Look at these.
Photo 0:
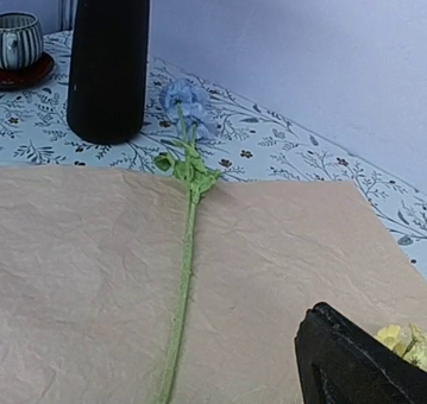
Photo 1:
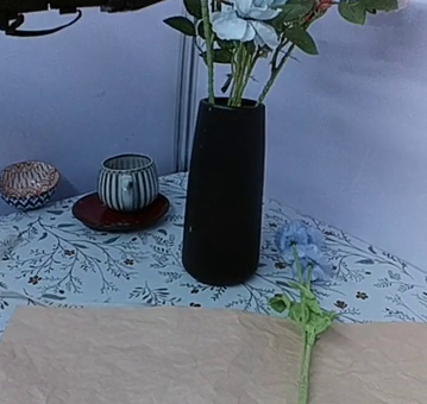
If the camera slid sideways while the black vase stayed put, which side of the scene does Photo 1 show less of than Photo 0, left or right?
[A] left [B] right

[B]

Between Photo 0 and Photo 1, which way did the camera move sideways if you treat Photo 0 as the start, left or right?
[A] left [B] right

[A]

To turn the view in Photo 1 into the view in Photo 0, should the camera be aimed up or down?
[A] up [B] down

[B]

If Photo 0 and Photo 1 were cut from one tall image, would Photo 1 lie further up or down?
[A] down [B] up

[B]

